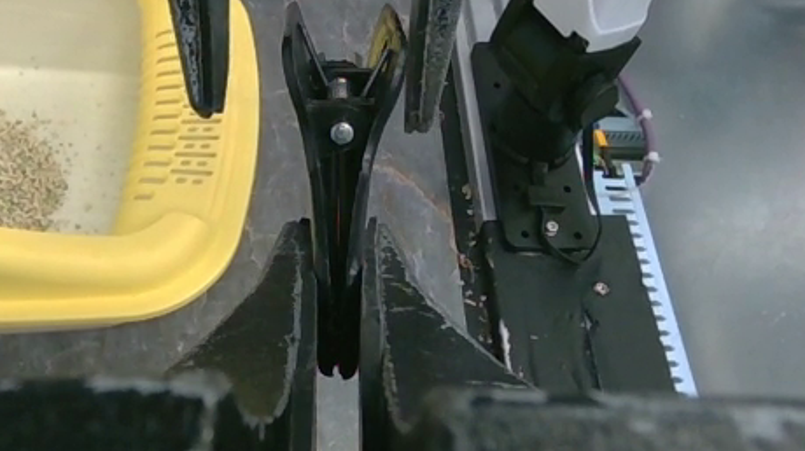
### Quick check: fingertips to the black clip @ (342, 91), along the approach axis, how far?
Approx. 1.9 centimetres.

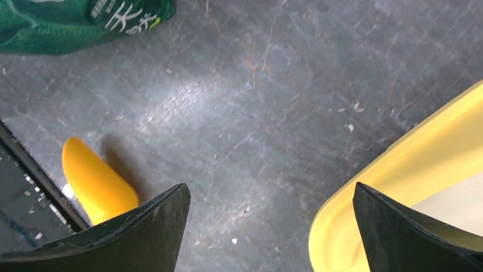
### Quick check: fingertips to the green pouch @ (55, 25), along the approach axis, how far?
Approx. 17.3 centimetres.

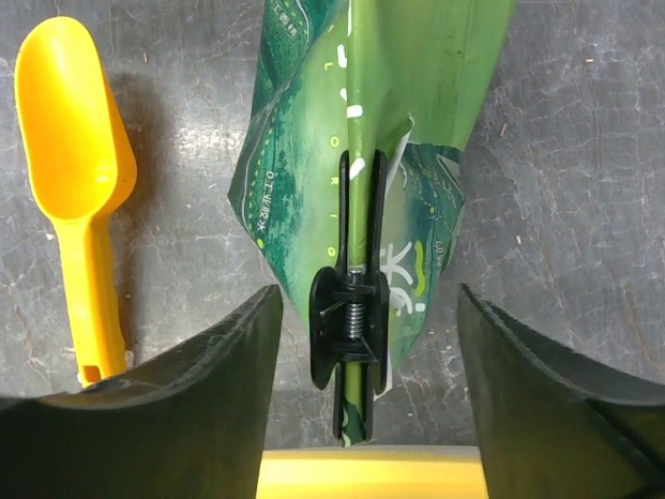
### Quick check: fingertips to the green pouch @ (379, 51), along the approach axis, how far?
Approx. 4.3 centimetres.

